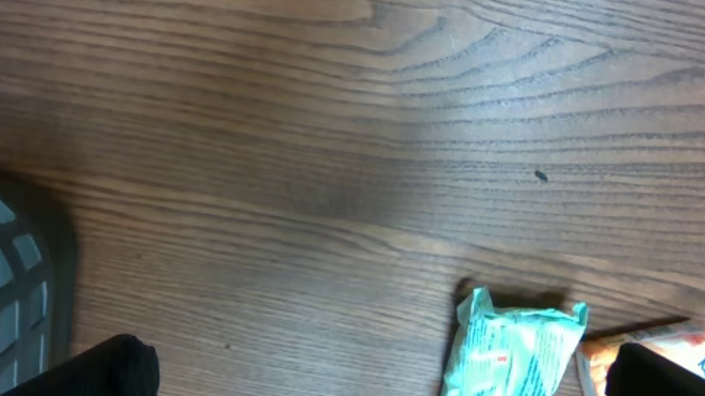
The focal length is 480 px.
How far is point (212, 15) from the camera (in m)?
0.254
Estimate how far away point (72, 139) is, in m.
0.271
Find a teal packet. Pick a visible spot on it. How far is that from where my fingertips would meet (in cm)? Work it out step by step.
Where the fingertips would meet: pixel (373, 365), depth ≈ 9.5 cm
Teal packet: pixel (514, 342), depth ≈ 26.8 cm
Forward = object depth - fingertip depth = 26.8 - 9.5 = 17.3 cm
Right of the fingertips ≈ 7.8 cm
Down from the fingertips ≈ 4.9 cm
Distance = sqrt(forward^2 + right^2 + down^2) = sqrt(17.3^2 + 7.8^2 + 4.9^2) = 19.6 cm
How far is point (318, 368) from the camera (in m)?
0.306
